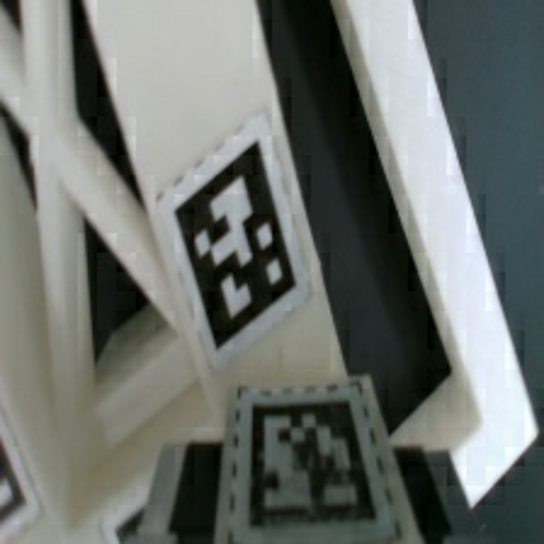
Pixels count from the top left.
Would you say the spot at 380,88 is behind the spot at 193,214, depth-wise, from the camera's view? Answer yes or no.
Yes.

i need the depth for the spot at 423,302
Approx. 193 mm.

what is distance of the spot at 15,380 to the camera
Approx. 92 mm.

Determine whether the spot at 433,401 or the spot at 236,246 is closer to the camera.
The spot at 236,246.

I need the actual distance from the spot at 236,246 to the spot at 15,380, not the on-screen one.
Approx. 57 mm.

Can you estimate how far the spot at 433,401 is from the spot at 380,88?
Approx. 101 mm.

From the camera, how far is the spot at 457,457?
Approx. 171 mm.

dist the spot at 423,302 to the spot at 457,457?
Approx. 44 mm.

